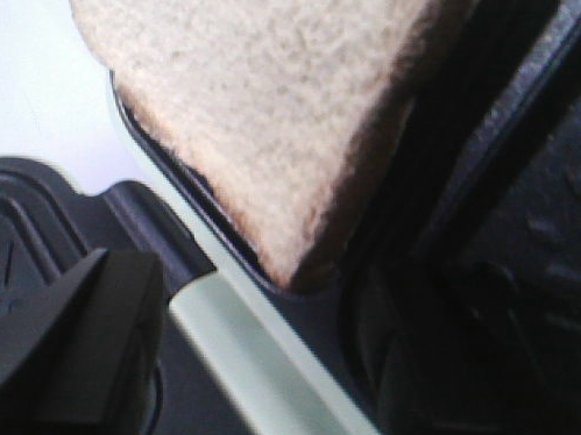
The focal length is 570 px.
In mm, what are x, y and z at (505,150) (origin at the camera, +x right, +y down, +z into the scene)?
(42, -13, 114)

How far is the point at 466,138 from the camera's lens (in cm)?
11.8

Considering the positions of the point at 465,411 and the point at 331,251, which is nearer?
the point at 465,411

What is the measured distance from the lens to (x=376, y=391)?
0.361 ft

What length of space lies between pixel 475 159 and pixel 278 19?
0.168ft

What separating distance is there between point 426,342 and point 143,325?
4.6 centimetres

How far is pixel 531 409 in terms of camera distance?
0.260 ft

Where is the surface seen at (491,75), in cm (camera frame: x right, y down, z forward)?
(3.9, -2.7, 11.0)

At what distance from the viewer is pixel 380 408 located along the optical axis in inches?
4.22

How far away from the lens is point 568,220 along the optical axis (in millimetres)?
110

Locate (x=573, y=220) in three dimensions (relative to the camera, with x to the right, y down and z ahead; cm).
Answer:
(5.2, 0.0, 11.0)

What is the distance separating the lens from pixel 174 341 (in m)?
0.169

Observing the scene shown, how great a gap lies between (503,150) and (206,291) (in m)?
0.101

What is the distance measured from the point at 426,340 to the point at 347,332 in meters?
0.062

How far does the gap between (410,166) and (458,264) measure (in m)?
0.024

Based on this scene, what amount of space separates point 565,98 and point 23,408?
9.9cm

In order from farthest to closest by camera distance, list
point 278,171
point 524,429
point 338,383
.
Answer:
point 338,383 > point 278,171 > point 524,429

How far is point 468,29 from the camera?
10.9cm

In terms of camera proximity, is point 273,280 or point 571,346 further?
point 273,280

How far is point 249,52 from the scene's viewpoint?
131 mm

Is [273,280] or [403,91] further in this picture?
[273,280]

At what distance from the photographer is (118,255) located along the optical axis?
11.2cm

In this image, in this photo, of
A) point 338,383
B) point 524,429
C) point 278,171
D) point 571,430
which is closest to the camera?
point 524,429
